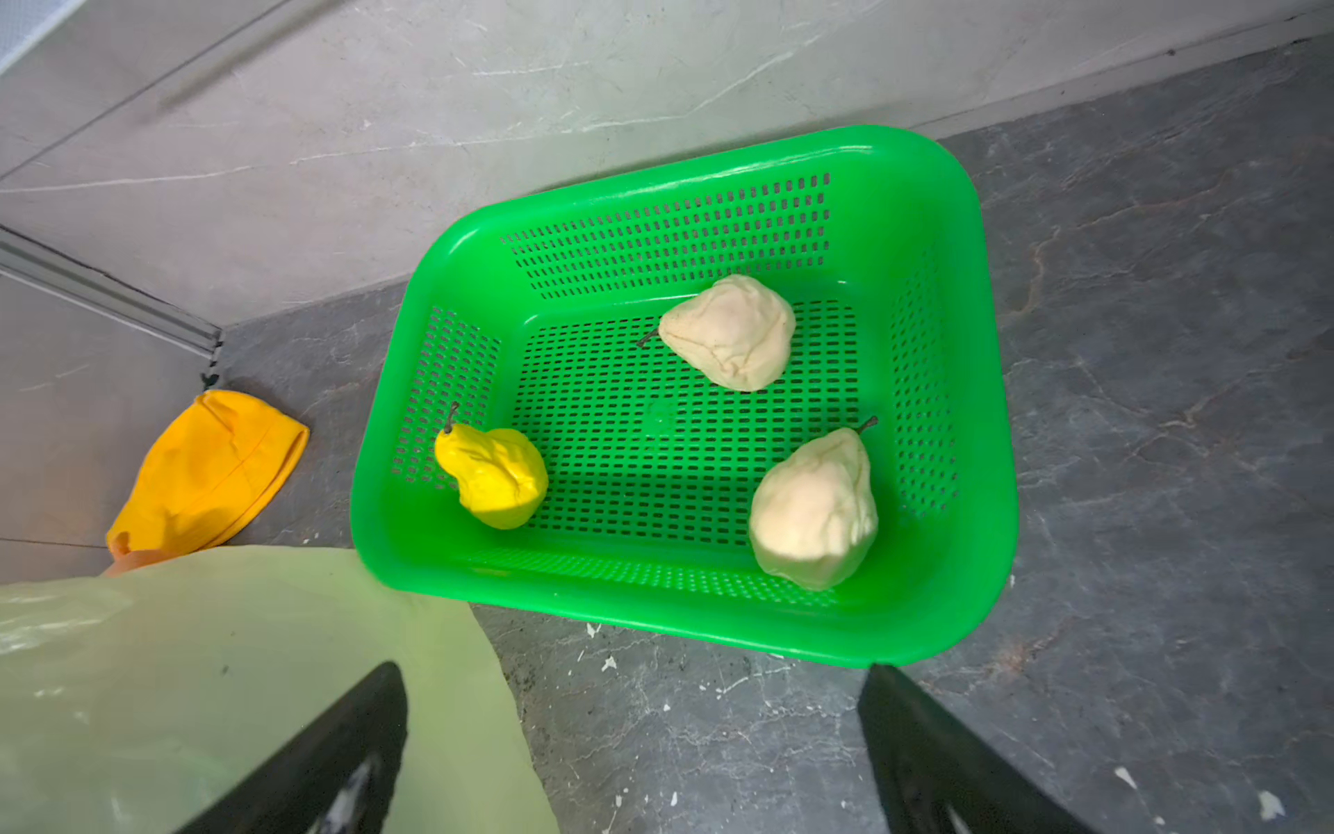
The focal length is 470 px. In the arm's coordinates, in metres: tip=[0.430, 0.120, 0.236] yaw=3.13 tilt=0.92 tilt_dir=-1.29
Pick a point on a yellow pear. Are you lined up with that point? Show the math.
Yellow pear: pixel (495, 477)
Spot straight below the gripper: (748, 655)
Error right in the image ≈ -0.174 m
Error up in the image ≈ 0.101 m
Image right, in the arm's axes = (cos(yaw), sin(yaw)) = (cos(3.13), sin(3.13)) = (-1.000, 0.012)
Image up, in the arm's axes = (-sin(yaw), cos(yaw)) = (-0.012, -1.000)
Move = error right · image right + error up · image up = -0.174 · (-1.000, 0.012) + 0.101 · (-0.012, -1.000) = (0.173, -0.103) m
Goal = tip + move = (0.430, 0.120) + (0.173, -0.103) = (0.603, 0.017) m
Length of the move = √(0.173² + (-0.103)²) = 0.201 m
Lined up (within 0.02 m)? 0.201 ≥ 0.02, so no
